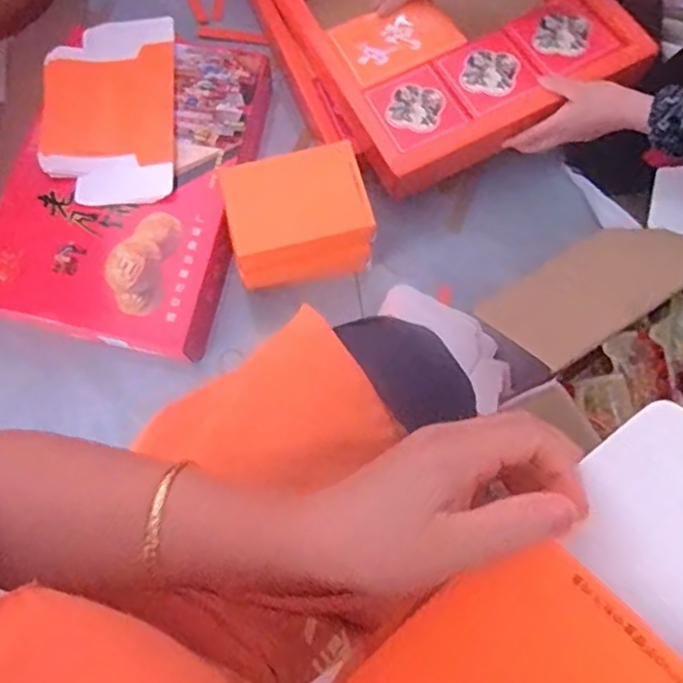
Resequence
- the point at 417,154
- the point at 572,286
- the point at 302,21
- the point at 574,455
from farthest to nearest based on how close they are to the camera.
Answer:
1. the point at 302,21
2. the point at 417,154
3. the point at 572,286
4. the point at 574,455

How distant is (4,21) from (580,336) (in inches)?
38.29

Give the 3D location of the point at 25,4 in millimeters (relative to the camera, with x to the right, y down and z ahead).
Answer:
(-516, -551, 955)

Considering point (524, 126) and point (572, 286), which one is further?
point (524, 126)

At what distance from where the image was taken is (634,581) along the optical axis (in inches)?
13.04

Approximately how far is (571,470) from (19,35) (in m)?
1.07

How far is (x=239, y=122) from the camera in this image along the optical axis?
2.811 feet

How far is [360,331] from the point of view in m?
0.48

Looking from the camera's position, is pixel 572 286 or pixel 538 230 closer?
pixel 572 286

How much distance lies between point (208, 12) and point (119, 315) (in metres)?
0.57

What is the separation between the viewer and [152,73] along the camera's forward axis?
0.85 m

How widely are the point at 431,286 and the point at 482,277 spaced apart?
0.244ft

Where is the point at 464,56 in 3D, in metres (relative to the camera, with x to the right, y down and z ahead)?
(0.163, -0.380, 0.834)

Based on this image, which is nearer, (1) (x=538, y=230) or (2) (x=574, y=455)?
(2) (x=574, y=455)

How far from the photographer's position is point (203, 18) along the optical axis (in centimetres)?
101.9

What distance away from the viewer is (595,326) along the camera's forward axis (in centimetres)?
68.2

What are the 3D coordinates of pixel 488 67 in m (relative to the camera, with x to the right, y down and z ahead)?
(0.192, -0.360, 0.823)

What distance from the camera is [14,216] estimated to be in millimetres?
803

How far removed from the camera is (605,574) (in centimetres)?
33.6

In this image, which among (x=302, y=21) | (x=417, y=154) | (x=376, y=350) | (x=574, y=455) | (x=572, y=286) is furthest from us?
(x=302, y=21)

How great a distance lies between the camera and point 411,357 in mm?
477

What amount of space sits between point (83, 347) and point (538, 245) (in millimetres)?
661

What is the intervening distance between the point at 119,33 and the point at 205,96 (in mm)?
170
